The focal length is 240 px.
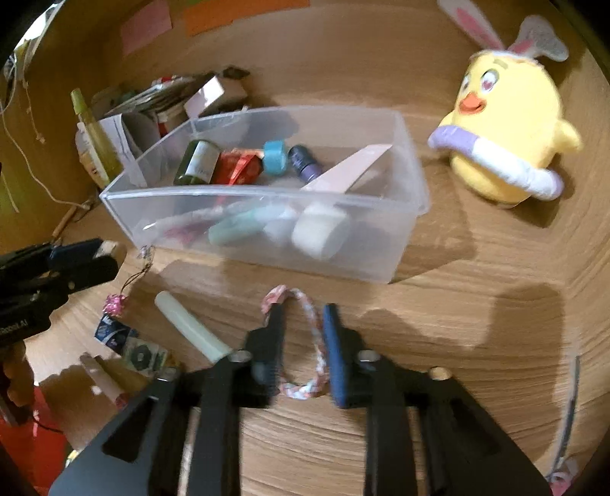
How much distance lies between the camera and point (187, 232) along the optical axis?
17.3cm

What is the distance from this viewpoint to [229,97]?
0.896 ft

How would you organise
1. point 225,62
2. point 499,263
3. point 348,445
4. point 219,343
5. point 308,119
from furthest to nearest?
point 225,62, point 308,119, point 499,263, point 219,343, point 348,445

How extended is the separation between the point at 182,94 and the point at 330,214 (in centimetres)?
29.7

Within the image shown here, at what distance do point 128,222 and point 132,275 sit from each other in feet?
0.174

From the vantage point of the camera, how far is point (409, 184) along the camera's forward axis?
12.9cm

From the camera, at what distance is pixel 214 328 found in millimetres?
152

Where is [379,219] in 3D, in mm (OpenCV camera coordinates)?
(40, -17, 115)

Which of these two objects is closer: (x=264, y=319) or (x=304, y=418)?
(x=304, y=418)

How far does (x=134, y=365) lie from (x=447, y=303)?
0.225 meters

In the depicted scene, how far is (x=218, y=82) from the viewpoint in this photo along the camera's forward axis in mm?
246

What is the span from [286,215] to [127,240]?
8.85 inches

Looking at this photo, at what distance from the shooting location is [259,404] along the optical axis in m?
0.065

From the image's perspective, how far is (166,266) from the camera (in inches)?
7.66

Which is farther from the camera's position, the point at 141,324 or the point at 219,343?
the point at 141,324

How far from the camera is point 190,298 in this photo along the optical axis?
0.558 feet

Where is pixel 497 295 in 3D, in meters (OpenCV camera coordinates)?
(0.155, 0.033, 0.135)
